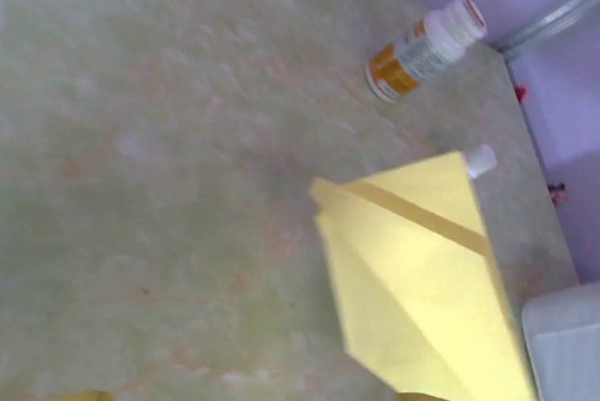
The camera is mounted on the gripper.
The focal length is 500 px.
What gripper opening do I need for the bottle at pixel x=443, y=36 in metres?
0.048
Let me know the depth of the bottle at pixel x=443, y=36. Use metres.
0.436
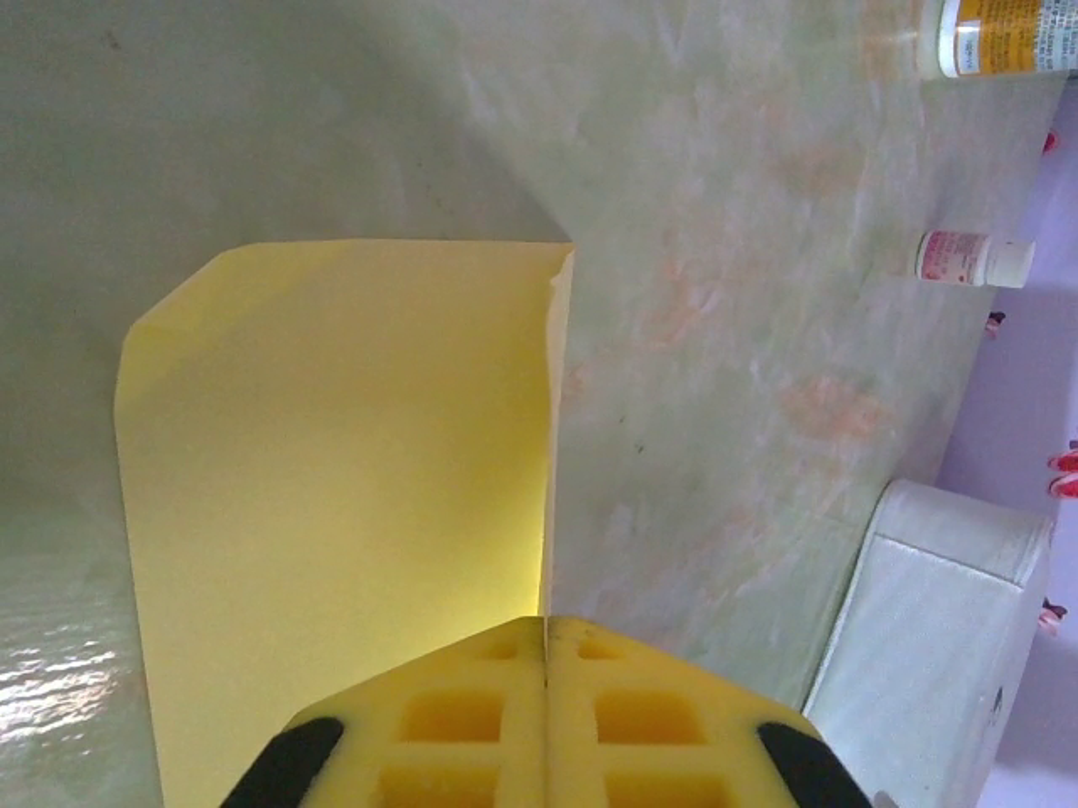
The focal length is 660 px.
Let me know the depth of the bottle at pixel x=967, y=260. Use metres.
0.356
